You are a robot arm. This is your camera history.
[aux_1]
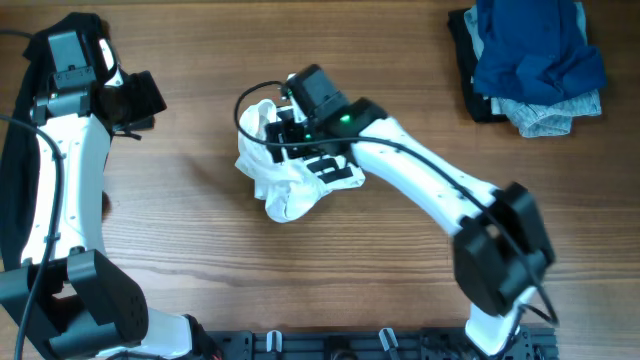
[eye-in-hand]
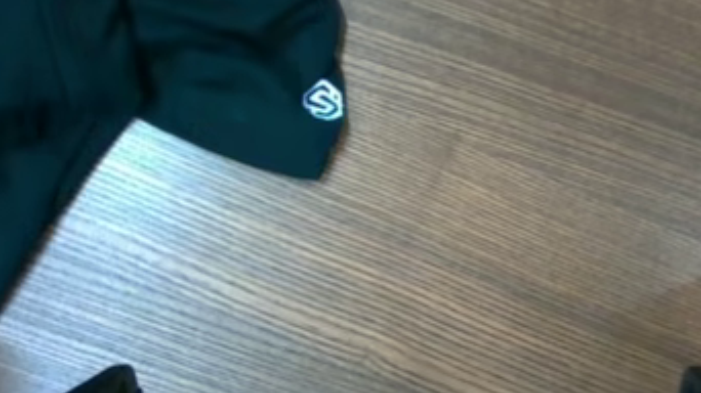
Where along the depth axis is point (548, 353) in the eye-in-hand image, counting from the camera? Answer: I'd say 27.0 centimetres.
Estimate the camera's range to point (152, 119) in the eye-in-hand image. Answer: The camera is 27.0 centimetres from point (152, 119) in the eye-in-hand image.
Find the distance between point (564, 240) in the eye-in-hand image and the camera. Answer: The camera is 27.1 centimetres from point (564, 240) in the eye-in-hand image.
